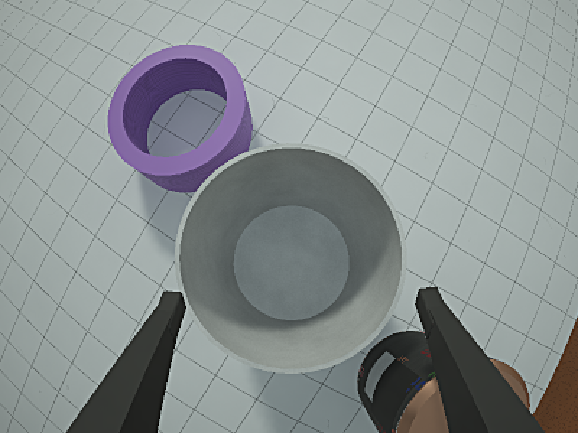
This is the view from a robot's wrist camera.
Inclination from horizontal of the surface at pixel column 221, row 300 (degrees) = 81 degrees
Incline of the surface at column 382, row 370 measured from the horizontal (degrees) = 90 degrees
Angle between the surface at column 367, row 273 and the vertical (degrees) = 10 degrees
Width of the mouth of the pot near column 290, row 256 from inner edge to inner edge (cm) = 10.6 centimeters
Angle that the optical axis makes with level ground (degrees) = 81 degrees
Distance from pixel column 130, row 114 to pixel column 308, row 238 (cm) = 15.9 centimeters
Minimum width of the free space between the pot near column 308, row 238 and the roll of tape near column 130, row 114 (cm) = 2.7 centimeters
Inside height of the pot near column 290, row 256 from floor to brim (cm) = 8.8 centimeters
